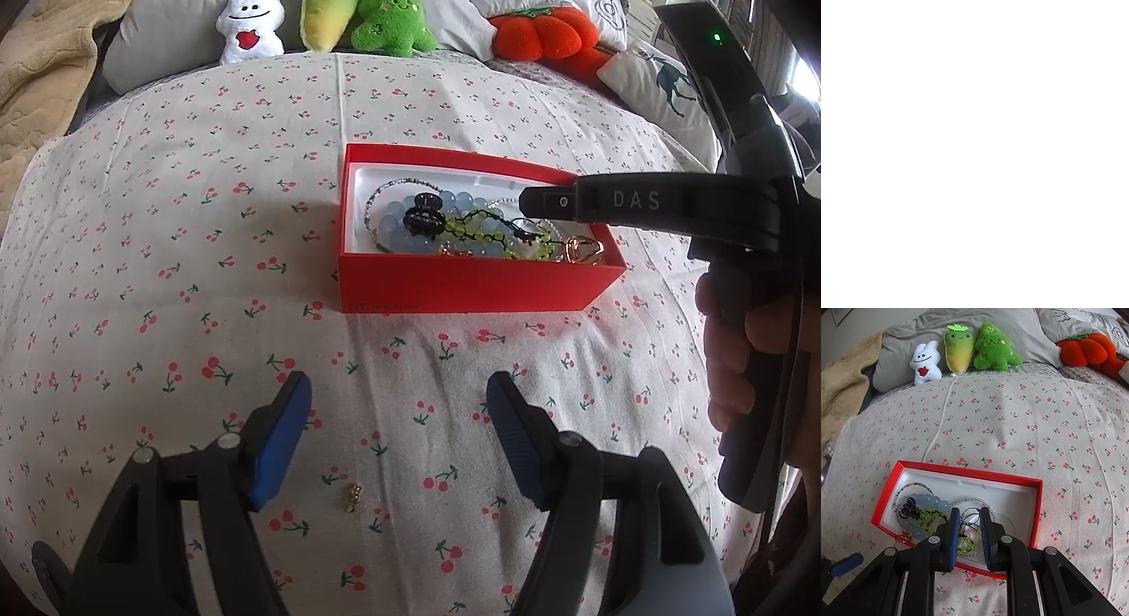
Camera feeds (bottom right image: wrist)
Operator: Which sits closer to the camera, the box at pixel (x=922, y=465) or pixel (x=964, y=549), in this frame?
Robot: pixel (x=964, y=549)
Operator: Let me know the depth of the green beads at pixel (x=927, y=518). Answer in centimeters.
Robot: 13.7 cm
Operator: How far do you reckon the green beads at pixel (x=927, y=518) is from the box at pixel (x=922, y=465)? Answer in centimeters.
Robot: 6.3 cm
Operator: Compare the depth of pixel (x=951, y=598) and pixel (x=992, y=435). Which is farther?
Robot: pixel (x=992, y=435)
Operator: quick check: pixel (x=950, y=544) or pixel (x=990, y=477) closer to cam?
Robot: pixel (x=950, y=544)
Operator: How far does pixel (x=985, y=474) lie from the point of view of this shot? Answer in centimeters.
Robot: 14.3 cm
